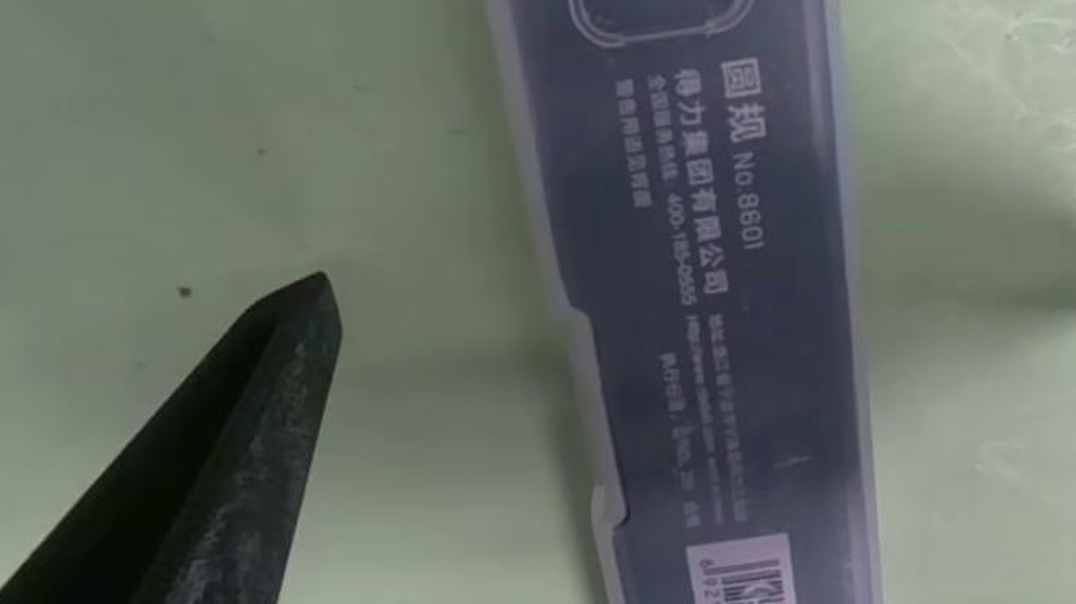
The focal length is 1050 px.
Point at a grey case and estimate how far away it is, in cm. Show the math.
Pixel: (725, 392)
Edge pixels: (564, 305), (852, 276)
Size in pixels = sqrt((852 - 564)^2 + (305 - 276)^2) = 289 px
Real size: about 3.2 cm
Depth = focal length * real size / size in pixels = 1050 * 3.2 / 289 = 11.6 cm
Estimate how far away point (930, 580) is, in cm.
15.2
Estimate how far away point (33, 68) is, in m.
0.120
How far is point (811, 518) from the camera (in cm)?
12.9
